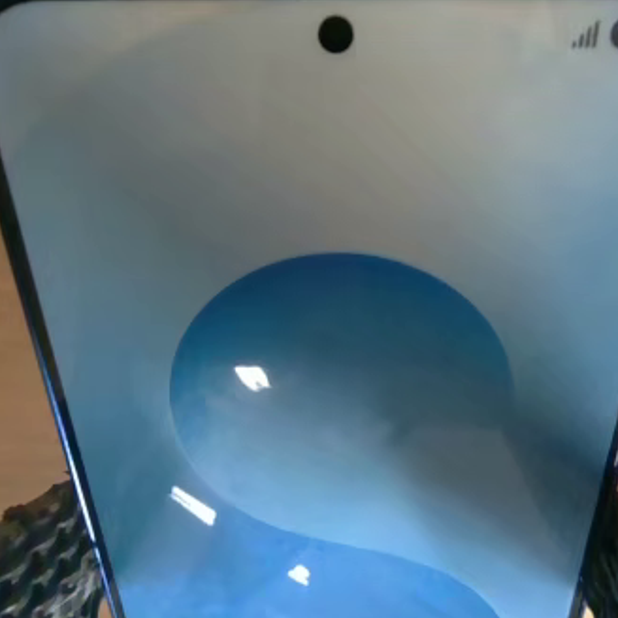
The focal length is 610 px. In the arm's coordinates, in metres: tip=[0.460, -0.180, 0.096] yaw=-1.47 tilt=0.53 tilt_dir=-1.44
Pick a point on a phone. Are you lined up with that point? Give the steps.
Phone: at (341, 174)
Spot straight below the gripper: (351, 521)
Error right in the image ≈ -0.003 m
Error up in the image ≈ 0.055 m
Image right, in the arm's axes = (cos(yaw), sin(yaw)) = (cos(-1.47), sin(-1.47)) = (0.101, -0.995)
Image up, in the arm's axes = (-sin(yaw), cos(yaw)) = (0.995, 0.101)
Move = error right * image right + error up * image up = -0.003 * (0.101, -0.995) + 0.055 * (0.995, 0.101) = (0.054, 0.009) m
Goal = tip + move = (0.460, -0.180) + (0.054, 0.009) = (0.514, -0.171) m
Distance to move = sqrt(0.054^2 + 0.009^2) = 0.055 m
Lined up (within 0.02 m)? 0.055 >= 0.02, so no
